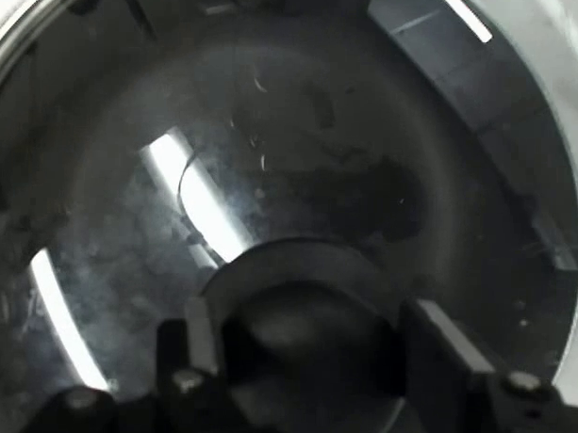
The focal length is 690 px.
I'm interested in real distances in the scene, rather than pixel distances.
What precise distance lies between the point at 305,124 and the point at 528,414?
13.8 cm

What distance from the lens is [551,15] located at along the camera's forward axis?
34.8cm

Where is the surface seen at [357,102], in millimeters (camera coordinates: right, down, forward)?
(22, -38, 242)

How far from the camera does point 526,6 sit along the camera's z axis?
347mm

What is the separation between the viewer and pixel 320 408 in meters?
0.166

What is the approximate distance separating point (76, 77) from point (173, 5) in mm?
39

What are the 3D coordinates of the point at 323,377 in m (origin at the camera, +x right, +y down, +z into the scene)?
(0.008, 0.038, 0.165)

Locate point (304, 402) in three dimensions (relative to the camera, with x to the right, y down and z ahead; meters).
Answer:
(0.004, 0.045, 0.165)

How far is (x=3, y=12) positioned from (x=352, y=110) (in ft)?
0.696

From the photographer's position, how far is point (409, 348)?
0.549 ft

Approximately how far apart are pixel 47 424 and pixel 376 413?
89 mm

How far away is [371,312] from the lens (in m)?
0.172

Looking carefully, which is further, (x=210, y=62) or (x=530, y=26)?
(x=530, y=26)

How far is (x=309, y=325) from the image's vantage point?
0.167 meters

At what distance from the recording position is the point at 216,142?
0.771 feet

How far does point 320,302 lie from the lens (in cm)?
17.2

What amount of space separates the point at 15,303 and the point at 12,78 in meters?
0.074

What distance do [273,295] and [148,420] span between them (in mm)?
61

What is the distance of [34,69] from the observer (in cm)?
21.1
